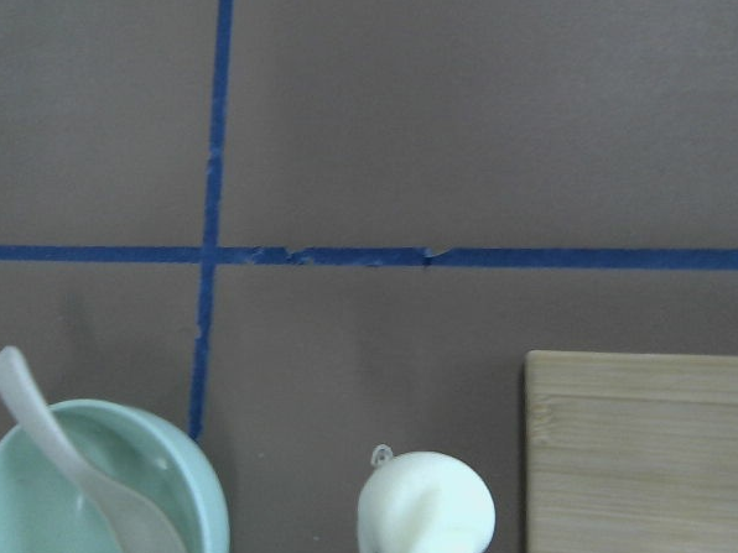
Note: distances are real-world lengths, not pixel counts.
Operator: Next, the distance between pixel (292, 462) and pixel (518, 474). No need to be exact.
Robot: Pixel (292, 462) and pixel (518, 474) sit about 0.12 meters from each other.
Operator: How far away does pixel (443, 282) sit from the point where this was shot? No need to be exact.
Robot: From the viewpoint of this photo, pixel (443, 282) is 0.30 meters away.
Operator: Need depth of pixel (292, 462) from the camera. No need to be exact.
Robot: The camera is separated from pixel (292, 462) by 0.30 meters.
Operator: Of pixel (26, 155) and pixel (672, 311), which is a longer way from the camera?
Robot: Checking pixel (26, 155) against pixel (672, 311), the farther from the camera turns out to be pixel (26, 155).
